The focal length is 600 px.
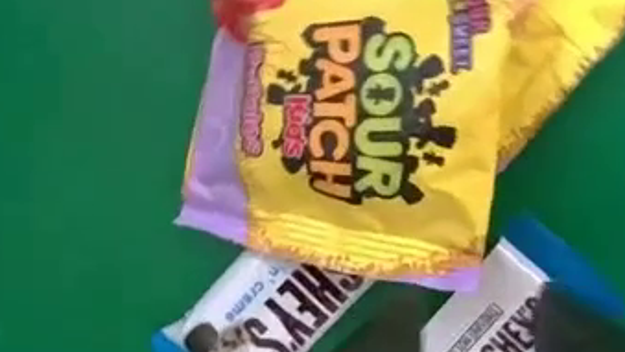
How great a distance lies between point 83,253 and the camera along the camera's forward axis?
0.532 feet

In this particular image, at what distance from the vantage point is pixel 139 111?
15.5 centimetres

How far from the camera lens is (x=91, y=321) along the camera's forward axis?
0.535 feet

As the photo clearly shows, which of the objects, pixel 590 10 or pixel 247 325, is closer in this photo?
pixel 590 10

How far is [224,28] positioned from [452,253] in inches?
2.74

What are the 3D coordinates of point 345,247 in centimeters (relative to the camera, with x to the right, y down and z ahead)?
(0.7, 1.5, 12.6)

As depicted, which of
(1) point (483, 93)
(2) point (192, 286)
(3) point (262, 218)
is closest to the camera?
(1) point (483, 93)

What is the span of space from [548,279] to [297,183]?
2.35 inches

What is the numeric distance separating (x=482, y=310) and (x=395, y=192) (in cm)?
3.5

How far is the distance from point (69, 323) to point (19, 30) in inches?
2.89

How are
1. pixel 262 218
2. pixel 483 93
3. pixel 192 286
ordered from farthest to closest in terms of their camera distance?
pixel 192 286
pixel 262 218
pixel 483 93

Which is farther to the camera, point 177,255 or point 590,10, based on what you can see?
point 177,255

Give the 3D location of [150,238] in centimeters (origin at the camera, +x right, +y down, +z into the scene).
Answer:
(-3.9, 1.6, 15.7)

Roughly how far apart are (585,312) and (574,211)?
2.01 inches

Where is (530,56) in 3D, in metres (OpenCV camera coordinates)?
(0.046, -0.025, 0.121)

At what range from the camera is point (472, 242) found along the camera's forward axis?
116 mm

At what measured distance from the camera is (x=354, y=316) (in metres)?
0.140

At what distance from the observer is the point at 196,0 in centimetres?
14.9

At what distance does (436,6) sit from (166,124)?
7.2 cm

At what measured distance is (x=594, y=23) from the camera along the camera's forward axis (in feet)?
0.390

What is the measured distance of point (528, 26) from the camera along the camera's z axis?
121 mm

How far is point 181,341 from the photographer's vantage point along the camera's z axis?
154mm
